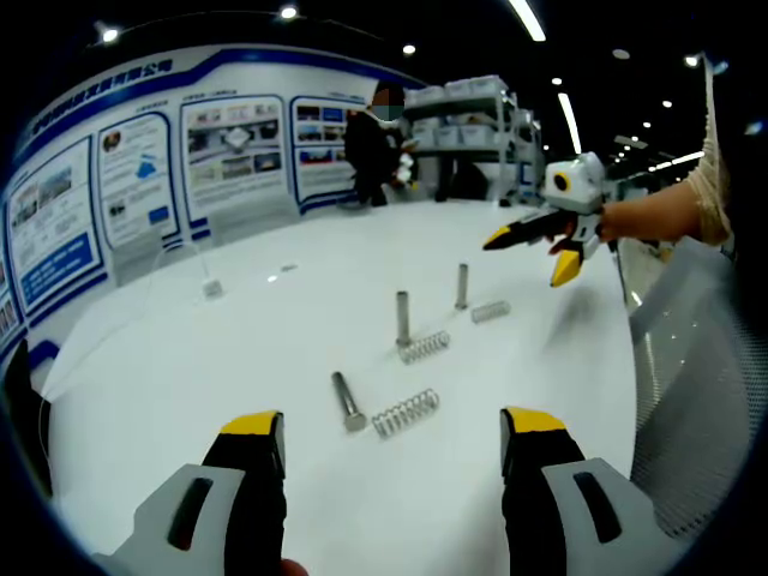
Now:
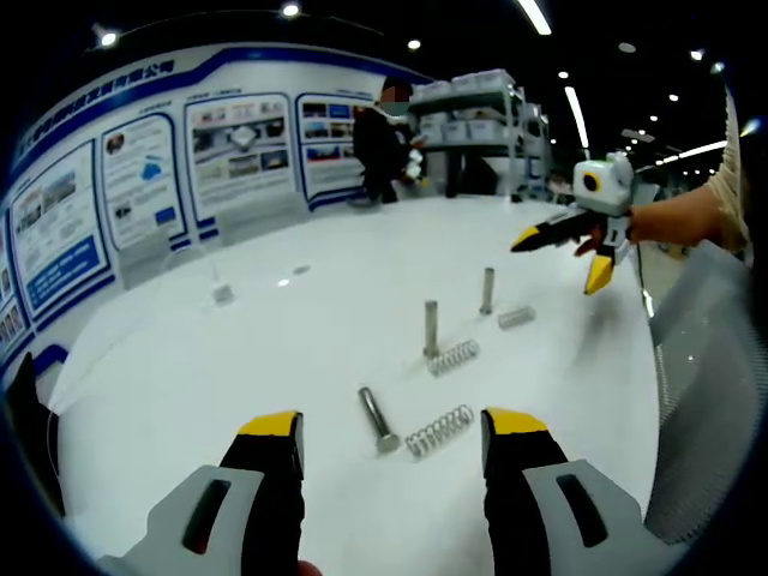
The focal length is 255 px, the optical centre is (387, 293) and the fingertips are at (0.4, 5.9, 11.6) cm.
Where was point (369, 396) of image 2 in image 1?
[340, 380]
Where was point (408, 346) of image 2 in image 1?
[383, 337]
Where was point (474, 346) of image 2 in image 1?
[445, 337]
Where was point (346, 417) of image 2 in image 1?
[321, 403]
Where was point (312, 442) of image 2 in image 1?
[292, 437]
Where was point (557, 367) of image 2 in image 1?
[530, 359]
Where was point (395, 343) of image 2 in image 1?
[370, 335]
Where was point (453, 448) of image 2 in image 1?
[418, 429]
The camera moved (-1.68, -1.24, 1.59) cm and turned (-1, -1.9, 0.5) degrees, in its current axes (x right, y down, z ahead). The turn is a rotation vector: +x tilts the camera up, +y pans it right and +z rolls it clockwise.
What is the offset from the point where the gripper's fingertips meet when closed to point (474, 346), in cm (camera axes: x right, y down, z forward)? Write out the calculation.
In image 1: (445, 337)
Lens distortion: too large to triangulate
Depth: about 23.9 cm
Right of the camera: about 8.6 cm
Down from the camera: about 5.2 cm
From the fingertips = (right, down, depth) - fingertips = (8.6, 5.2, 23.9) - (0.4, 5.9, 11.6) = (8.2, -0.7, 12.3) cm
Between the fingers? no
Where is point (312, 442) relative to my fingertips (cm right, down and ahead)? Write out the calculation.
In image 1: (292, 437)
Lens distortion: too large to triangulate
Depth: about 16.3 cm
Right of the camera: about -5.7 cm
Down from the camera: about 11.2 cm
From the fingertips = (right, down, depth) - fingertips = (-5.7, 11.2, 16.3) - (0.4, 5.9, 11.6) = (-6.1, 5.3, 4.7) cm
Between the fingers? no
